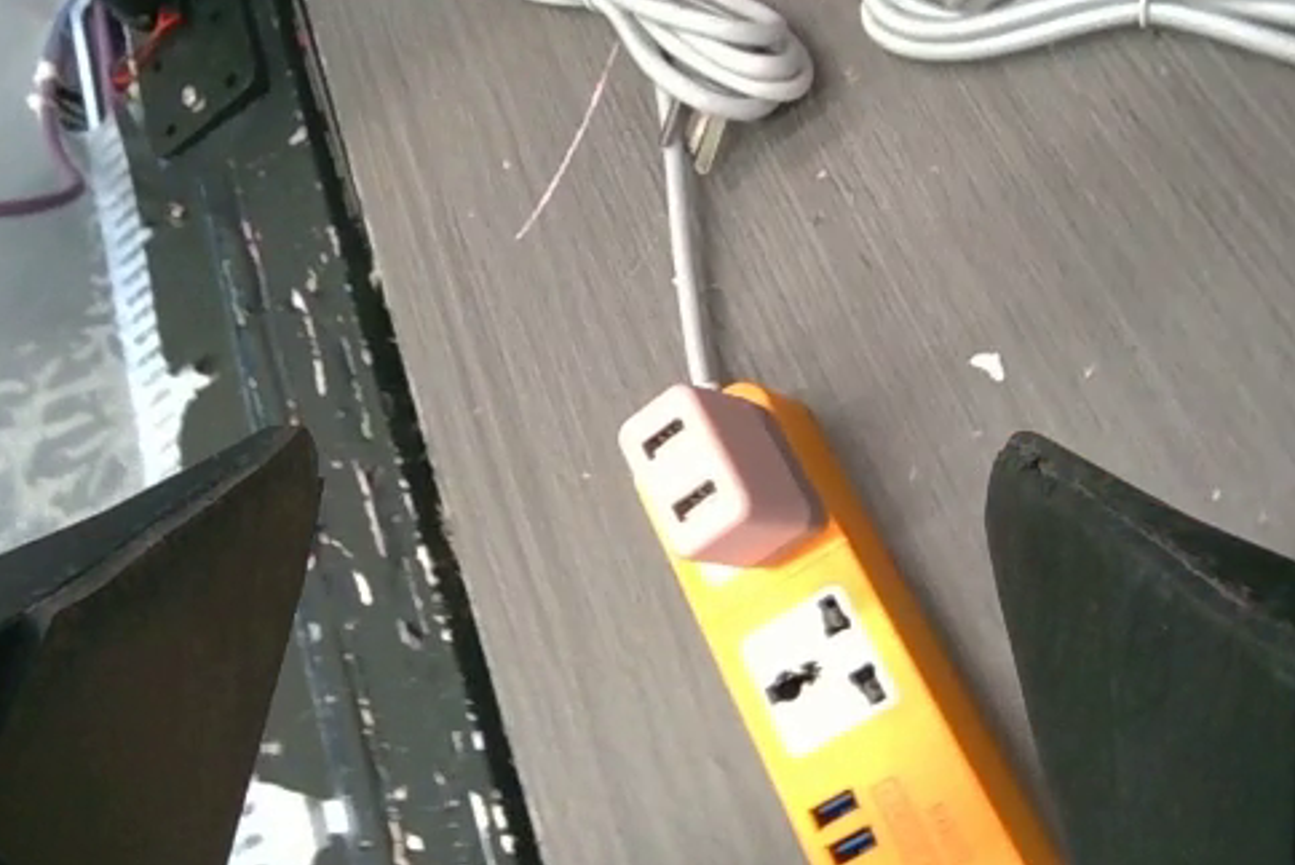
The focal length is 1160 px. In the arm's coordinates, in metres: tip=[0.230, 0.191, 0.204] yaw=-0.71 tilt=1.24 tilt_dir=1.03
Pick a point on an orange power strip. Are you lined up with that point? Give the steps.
Orange power strip: at (927, 844)
Spot straight below the gripper: (967, 588)
Error right in the picture ≈ -0.009 m
Error up in the picture ≈ -0.062 m
Picture right, in the arm's axes = (cos(yaw), sin(yaw)) = (cos(-0.71), sin(-0.71)) = (0.758, -0.652)
Picture up, in the arm's axes = (-sin(yaw), cos(yaw)) = (0.652, 0.758)
Move = error right × picture right + error up × picture up = -0.009 × (0.758, -0.652) + (-0.062) × (0.652, 0.758) = (-0.047, -0.041) m
Target = tip + move = (0.230, 0.191) + (-0.047, -0.041) = (0.183, 0.150) m
Length of the move = √((-0.047)² + (-0.041)²) = 0.062 m
Lined up (within 0.02 m)? 0.062 ≥ 0.02, so no
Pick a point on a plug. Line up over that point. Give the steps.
Plug: at (731, 504)
Spot straight below the gripper: (967, 588)
Error right in the picture ≈ -0.038 m
Error up in the picture ≈ 0.015 m
Picture right, in the arm's axes = (cos(yaw), sin(yaw)) = (cos(-0.71), sin(-0.71)) = (0.758, -0.652)
Picture up, in the arm's axes = (-sin(yaw), cos(yaw)) = (0.652, 0.758)
Move = error right × picture right + error up × picture up = -0.038 × (0.758, -0.652) + 0.015 × (0.652, 0.758) = (-0.019, 0.036) m
Target = tip + move = (0.230, 0.191) + (-0.019, 0.036) = (0.211, 0.227) m
Length of the move = √((-0.019)² + 0.036²) = 0.041 m
Already lined up (within 0.02 m)? 0.041 ≥ 0.02, so no
